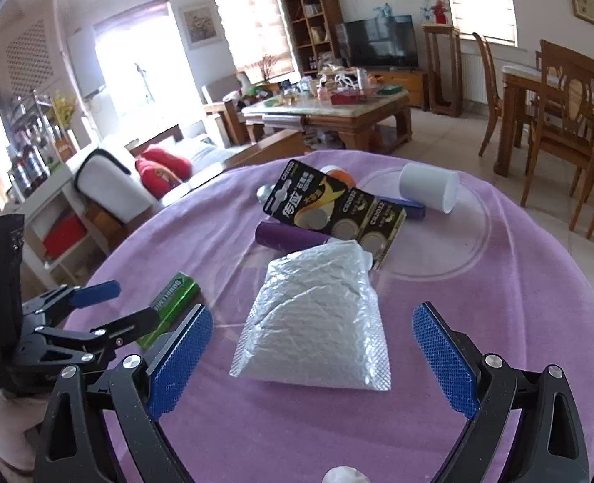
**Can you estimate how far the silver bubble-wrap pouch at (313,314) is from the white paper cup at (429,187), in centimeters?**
16.0 centimeters.

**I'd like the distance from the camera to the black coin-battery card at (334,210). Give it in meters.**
0.227 meters.

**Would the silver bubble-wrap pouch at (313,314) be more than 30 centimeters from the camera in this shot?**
No.

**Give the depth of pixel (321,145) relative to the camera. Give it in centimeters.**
199.2 centimeters.

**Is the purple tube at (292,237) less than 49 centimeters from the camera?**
Yes.

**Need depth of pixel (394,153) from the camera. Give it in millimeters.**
1878 millimeters.

